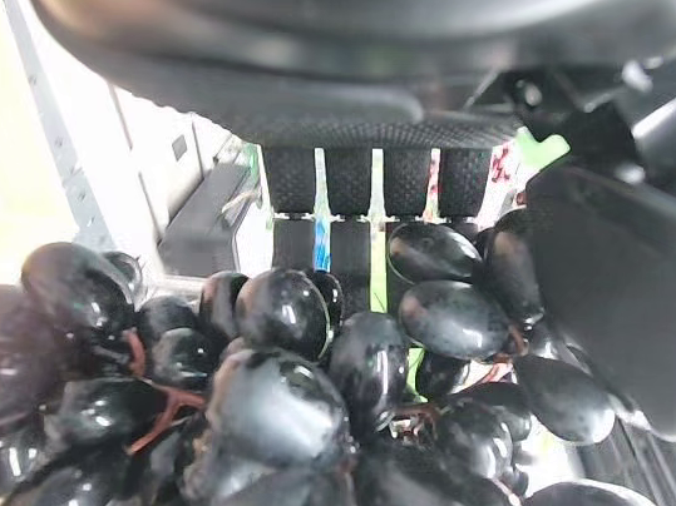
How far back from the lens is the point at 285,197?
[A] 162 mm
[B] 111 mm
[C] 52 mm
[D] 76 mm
B
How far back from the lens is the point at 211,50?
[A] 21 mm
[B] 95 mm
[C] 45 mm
C
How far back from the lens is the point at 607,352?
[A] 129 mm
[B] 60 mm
B
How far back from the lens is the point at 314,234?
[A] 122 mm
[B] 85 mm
A
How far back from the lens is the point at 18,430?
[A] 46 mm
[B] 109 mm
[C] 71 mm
C
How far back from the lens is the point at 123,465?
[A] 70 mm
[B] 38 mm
A
